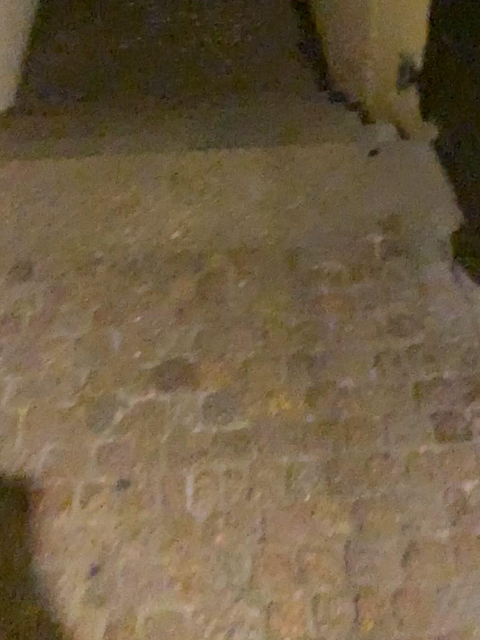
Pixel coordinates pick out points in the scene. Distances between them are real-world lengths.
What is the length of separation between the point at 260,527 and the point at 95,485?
10.4 inches

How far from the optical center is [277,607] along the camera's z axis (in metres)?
1.27

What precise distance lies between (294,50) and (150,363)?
2708mm

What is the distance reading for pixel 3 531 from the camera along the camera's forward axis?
1.37 meters

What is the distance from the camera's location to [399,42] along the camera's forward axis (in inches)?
89.7

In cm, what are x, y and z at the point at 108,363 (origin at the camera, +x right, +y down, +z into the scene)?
(-23, 7, 157)

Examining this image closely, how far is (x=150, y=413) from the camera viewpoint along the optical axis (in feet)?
4.90

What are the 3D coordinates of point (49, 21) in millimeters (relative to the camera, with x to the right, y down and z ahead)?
(-933, -1457, 4247)

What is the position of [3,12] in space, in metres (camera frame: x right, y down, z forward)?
(-0.96, -1.24, 3.52)

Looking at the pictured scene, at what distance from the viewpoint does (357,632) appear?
1237mm

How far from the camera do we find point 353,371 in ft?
5.04

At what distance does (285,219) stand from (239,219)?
0.10 meters

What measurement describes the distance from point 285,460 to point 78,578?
0.35m

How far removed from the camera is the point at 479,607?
125 cm

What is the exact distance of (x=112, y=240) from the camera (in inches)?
70.3

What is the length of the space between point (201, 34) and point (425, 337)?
2.88m

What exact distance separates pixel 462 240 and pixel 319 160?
0.39 m

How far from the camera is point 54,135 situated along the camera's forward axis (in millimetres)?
2204
